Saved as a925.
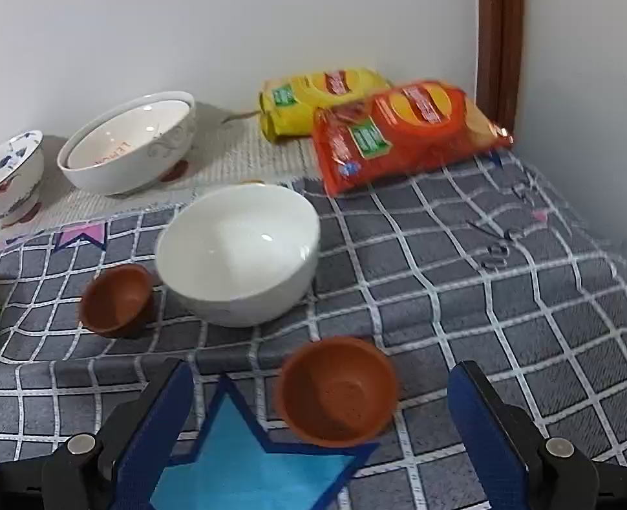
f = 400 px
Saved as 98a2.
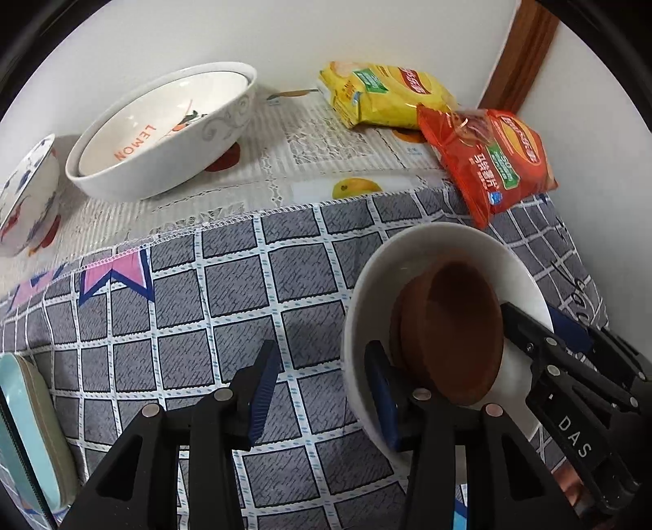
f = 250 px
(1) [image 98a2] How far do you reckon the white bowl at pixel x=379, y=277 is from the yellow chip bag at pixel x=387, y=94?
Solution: 0.21 m.
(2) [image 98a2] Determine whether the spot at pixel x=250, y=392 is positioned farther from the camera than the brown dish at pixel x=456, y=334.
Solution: No.
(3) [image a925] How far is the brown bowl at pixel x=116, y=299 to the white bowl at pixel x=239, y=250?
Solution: 0.12 m.
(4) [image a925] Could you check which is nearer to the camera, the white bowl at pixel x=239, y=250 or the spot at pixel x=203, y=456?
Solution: The spot at pixel x=203, y=456.
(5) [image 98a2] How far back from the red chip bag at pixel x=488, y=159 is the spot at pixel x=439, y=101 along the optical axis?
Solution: 0.06 m.
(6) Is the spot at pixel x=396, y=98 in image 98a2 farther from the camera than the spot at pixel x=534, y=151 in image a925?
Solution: No.
